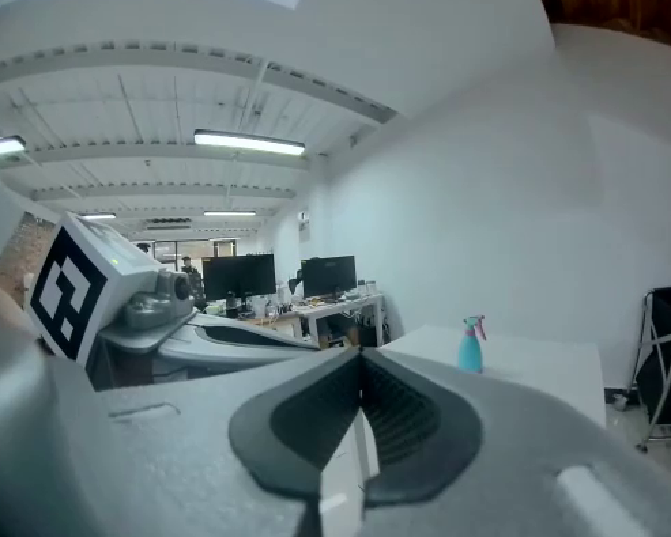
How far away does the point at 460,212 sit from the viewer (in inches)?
55.69

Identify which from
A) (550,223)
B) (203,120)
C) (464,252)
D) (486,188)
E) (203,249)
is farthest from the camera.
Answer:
(203,249)

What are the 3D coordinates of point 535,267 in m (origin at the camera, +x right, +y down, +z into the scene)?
(1.313, 0.026, 0.993)

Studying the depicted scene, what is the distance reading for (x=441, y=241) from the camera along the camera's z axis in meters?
1.603

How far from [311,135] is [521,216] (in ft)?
8.588

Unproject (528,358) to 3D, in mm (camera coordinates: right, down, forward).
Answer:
(641, 331, 499)

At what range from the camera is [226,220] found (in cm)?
487.1

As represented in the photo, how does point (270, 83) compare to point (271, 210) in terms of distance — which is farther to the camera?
point (271, 210)

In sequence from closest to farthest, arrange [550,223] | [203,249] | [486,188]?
[550,223], [486,188], [203,249]

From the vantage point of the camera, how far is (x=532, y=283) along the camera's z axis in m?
1.020

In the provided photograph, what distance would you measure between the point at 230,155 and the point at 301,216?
4.920 feet

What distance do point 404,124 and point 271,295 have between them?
213.5cm

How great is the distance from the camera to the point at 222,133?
163.6cm

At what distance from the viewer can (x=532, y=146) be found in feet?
2.793

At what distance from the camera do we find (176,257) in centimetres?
452.7

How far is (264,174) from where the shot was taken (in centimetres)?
357.4

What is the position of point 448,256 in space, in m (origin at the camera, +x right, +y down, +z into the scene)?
(0.947, -0.090, 1.566)

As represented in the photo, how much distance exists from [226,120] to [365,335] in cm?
296.7

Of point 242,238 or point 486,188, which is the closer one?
point 486,188

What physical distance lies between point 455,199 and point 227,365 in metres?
1.790

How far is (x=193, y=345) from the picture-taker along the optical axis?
0.369ft

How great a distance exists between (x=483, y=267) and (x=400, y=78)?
1629mm

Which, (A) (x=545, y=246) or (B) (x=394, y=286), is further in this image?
(B) (x=394, y=286)
